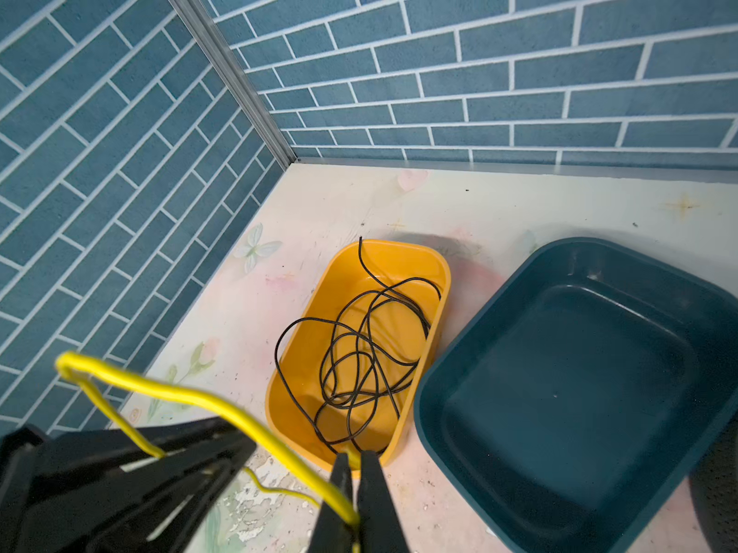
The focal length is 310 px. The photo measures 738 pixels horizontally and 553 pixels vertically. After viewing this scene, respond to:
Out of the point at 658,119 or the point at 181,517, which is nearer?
the point at 181,517

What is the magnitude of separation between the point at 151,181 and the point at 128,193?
0.043m

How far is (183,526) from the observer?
5.14 inches

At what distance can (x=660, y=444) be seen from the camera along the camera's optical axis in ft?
0.838

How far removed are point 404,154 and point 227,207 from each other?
0.390 meters

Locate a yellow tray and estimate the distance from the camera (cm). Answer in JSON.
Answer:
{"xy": [385, 259], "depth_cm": 42.3}

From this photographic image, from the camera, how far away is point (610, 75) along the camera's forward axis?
1.192 feet

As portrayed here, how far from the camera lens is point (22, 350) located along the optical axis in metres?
0.433

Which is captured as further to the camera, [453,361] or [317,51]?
[317,51]

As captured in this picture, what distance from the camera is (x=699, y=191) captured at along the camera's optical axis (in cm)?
36.5

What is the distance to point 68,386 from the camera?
1.601 feet

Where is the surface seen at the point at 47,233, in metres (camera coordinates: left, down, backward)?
(0.474, -0.059, -0.436)

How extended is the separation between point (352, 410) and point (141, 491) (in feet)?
0.895

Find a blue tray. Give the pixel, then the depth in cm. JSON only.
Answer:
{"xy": [574, 383], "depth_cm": 30.7}

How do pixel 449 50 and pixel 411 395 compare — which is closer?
pixel 411 395

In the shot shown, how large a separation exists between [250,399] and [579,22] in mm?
565

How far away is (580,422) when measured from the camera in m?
0.289

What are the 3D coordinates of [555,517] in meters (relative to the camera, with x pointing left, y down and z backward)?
(-0.155, 0.189, -0.261)

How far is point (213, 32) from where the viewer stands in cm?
56.1
